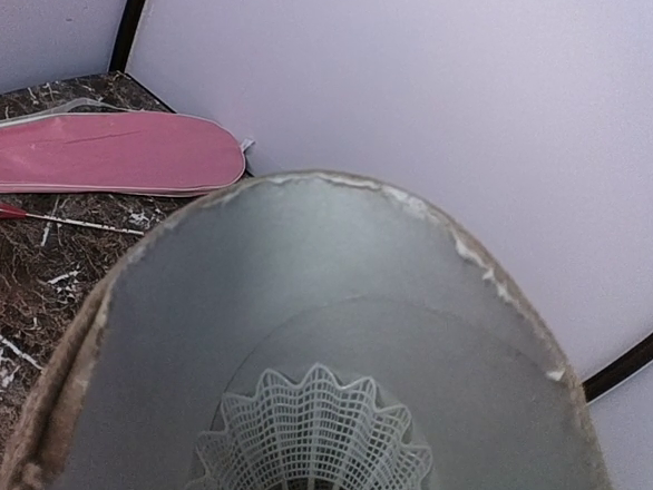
* **estimated depth of the spot at (48, 59) (mm):** 563
* **estimated depth of the spot at (594, 25) (mm):** 373
* **estimated depth of the spot at (566, 316) (mm):** 560
* **estimated depth of the spot at (448, 170) (mm):** 557
* **estimated depth of the spot at (285, 144) (mm):** 656
* **estimated depth of the spot at (27, 307) (mm):** 313
